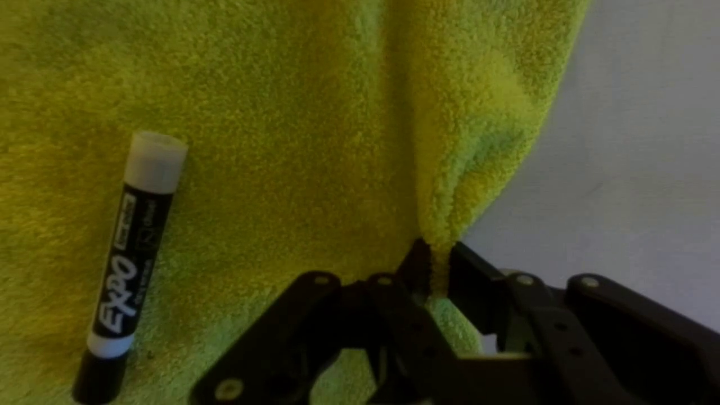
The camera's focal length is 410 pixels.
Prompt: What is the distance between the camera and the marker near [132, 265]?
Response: 16cm.

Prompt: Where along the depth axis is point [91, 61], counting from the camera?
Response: 15cm.

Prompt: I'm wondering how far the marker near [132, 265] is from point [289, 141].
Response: 8cm.

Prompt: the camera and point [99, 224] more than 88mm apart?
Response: Yes.

